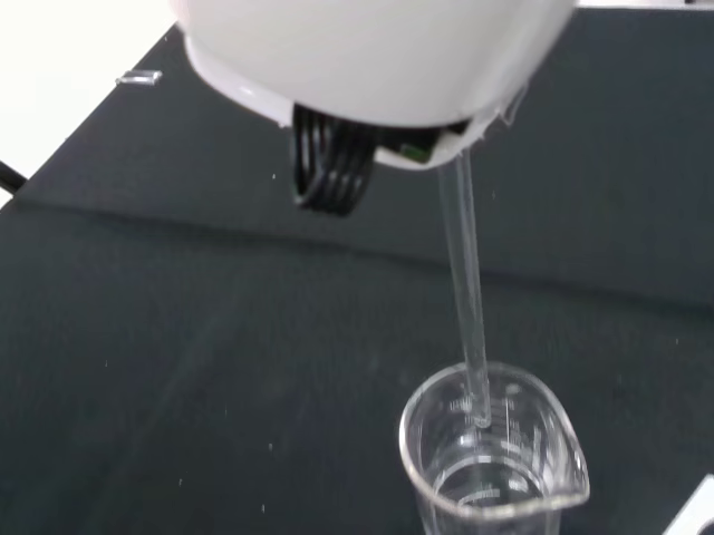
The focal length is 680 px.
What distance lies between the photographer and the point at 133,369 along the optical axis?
448 millimetres

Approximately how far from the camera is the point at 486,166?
1.713ft

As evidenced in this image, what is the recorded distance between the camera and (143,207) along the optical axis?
21.83 inches

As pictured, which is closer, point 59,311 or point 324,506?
point 324,506

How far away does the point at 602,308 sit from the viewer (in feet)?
1.383

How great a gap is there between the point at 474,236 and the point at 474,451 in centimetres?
17.2

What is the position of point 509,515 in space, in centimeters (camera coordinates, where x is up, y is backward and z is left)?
(-9.0, -25.1, -5.4)

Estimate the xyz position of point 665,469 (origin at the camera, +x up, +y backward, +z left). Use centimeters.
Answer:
(-10.3, -35.1, -15.6)

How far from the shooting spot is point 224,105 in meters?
0.635

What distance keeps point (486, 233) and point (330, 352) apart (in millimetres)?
140

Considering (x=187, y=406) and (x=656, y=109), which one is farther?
(x=656, y=109)

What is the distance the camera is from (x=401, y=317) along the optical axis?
441 mm

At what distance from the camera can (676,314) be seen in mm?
410

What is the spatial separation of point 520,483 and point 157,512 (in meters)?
0.197

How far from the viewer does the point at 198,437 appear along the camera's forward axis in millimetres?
407

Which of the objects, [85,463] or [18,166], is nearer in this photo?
[85,463]

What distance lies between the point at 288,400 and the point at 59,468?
0.140 m
